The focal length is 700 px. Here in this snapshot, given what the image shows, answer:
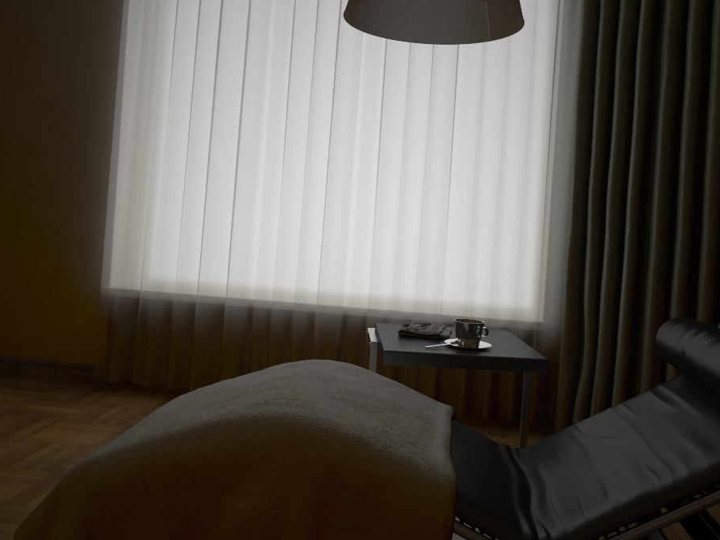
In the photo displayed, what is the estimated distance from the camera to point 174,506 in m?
1.44

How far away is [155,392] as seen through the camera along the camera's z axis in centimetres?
345

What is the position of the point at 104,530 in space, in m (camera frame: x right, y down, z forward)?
(-0.51, 0.52, 1.47)

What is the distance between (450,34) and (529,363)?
3.26 ft

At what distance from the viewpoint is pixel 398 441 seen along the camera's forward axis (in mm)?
1490

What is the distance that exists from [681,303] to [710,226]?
0.30 m

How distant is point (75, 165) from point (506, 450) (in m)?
2.58

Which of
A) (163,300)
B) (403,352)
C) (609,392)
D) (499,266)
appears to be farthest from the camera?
(163,300)

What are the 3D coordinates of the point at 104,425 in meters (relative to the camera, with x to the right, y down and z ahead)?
(-1.02, 0.62, 2.91)

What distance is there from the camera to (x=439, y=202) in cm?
316

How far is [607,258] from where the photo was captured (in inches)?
112

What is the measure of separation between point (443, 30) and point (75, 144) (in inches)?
88.0

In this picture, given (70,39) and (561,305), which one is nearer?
(561,305)

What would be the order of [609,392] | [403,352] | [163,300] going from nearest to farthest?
[403,352] < [609,392] < [163,300]

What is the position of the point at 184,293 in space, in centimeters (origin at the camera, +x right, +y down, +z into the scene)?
(-82, 11, 334)

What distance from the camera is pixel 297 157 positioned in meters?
3.24

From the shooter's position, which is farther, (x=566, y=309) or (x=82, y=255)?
(x=82, y=255)

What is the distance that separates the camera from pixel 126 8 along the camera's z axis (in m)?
3.28

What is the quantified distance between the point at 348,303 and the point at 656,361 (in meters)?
1.33

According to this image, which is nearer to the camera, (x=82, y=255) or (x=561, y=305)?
(x=561, y=305)

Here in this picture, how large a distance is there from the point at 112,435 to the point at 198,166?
1241 millimetres

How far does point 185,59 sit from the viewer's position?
3275 millimetres

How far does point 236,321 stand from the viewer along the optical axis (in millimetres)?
3297
